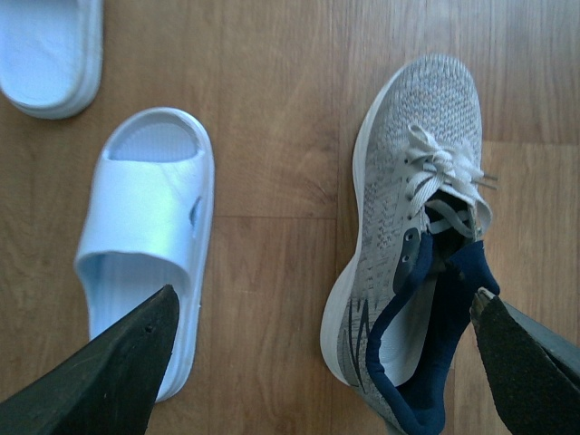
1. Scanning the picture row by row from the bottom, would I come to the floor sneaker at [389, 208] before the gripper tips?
No.
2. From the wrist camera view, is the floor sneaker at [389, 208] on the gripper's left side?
No.
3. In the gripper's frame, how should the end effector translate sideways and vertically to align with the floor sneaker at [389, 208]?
2.3 in right, 1.7 in down.
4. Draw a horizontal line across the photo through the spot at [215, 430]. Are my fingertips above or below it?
Above.
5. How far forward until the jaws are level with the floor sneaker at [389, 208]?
5.3 in forward.
